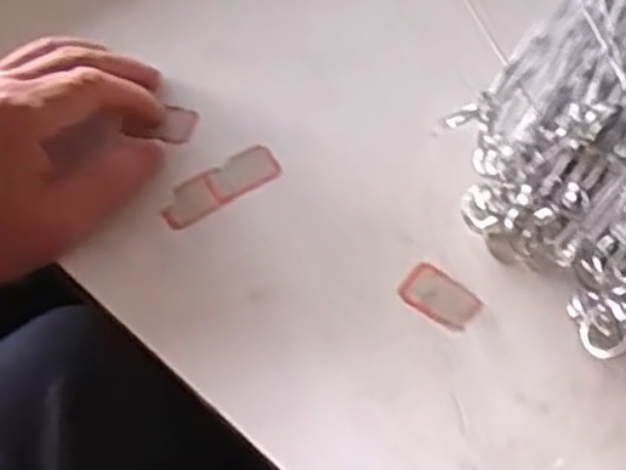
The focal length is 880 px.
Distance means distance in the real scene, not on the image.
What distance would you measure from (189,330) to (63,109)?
11.6 cm

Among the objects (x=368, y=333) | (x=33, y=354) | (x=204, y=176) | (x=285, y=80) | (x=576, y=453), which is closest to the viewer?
(x=576, y=453)

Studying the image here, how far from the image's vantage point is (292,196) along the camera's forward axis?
0.445 m

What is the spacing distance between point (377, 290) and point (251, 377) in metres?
0.069

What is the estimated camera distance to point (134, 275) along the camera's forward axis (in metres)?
0.423

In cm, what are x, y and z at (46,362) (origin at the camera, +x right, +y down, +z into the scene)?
(-16.8, 8.1, 59.8)

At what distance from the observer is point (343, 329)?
1.332ft

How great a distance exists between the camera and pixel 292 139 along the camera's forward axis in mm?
475

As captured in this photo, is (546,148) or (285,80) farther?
(285,80)

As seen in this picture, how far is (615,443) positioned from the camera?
0.368 m

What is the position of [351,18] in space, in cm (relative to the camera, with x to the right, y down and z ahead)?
(2.4, -13.1, 53.3)

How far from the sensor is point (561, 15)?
430 mm

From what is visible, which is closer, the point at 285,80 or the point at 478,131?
the point at 478,131

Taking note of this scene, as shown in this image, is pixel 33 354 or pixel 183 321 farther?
pixel 33 354

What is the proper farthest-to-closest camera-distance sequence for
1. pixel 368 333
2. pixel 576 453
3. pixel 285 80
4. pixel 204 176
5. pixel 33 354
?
pixel 33 354, pixel 285 80, pixel 204 176, pixel 368 333, pixel 576 453

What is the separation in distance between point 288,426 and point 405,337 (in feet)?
0.216

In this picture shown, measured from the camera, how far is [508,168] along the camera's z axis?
1.320ft

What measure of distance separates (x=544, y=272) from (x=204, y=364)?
0.525 ft

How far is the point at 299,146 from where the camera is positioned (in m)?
0.471

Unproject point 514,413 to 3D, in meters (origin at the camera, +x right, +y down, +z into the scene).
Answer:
(0.088, 0.078, 0.380)

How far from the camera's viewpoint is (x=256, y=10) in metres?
0.546

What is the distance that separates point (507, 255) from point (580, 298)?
0.040 meters

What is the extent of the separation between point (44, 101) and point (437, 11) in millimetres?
222
